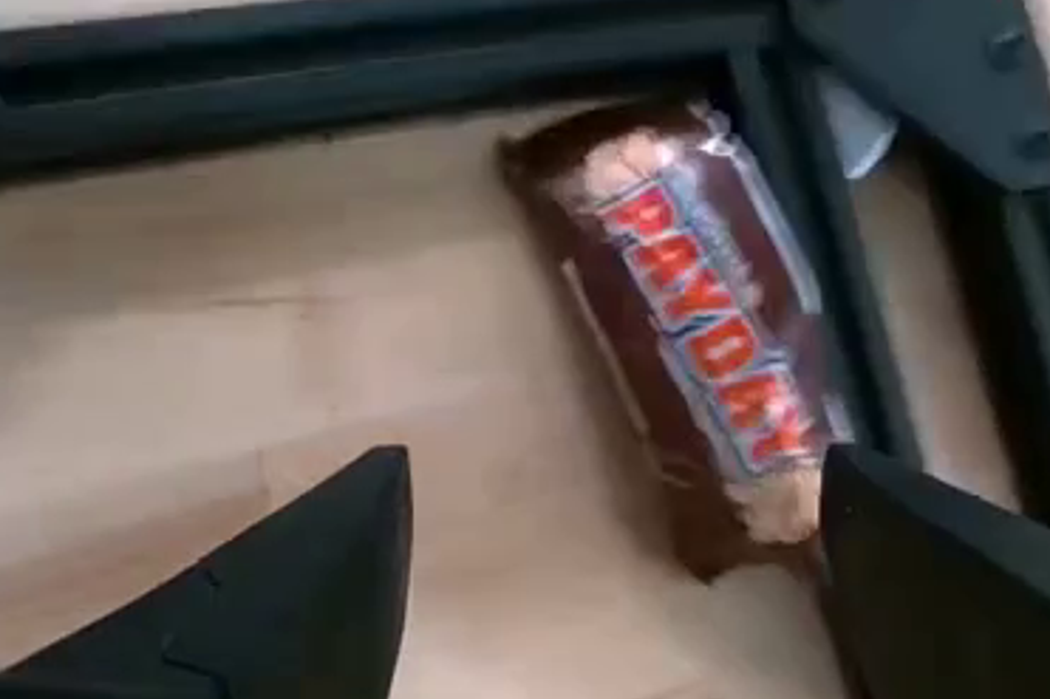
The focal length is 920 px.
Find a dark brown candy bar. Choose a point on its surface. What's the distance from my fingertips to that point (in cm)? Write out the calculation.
Where the fingertips would meet: at (633, 481), depth ≈ 10.9 cm
Dark brown candy bar: at (635, 182), depth ≈ 16.7 cm
Forward = object depth - fingertip depth = 16.7 - 10.9 = 5.8 cm
Right of the fingertips ≈ 0.6 cm
Down from the fingertips ≈ -4.4 cm
Total distance = √(forward² + right² + down²) = √(5.8² + 0.6² + (-4.4)²) = 7.3 cm
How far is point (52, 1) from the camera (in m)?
0.156
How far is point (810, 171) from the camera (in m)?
0.179
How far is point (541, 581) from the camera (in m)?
0.173
